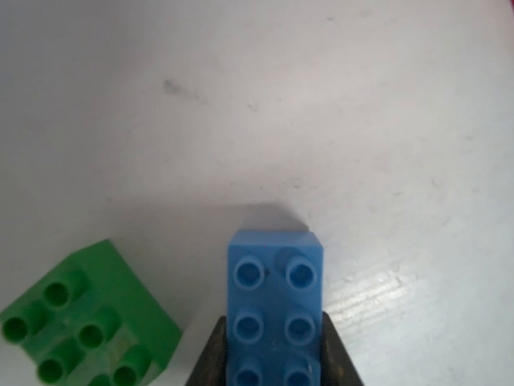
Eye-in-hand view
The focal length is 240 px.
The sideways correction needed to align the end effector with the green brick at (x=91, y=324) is 0.055 metres left.
